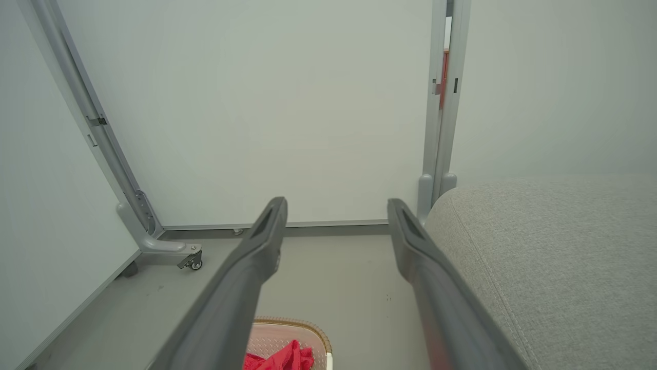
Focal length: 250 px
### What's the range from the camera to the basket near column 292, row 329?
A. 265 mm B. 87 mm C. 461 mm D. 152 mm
C.

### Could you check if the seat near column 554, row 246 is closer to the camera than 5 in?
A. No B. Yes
A.

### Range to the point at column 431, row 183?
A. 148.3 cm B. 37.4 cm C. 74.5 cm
C.

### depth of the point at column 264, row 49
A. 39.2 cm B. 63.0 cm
B.

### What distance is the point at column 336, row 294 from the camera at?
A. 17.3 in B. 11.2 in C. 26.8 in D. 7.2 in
C.

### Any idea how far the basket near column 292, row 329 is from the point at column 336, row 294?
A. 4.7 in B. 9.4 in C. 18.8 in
B.

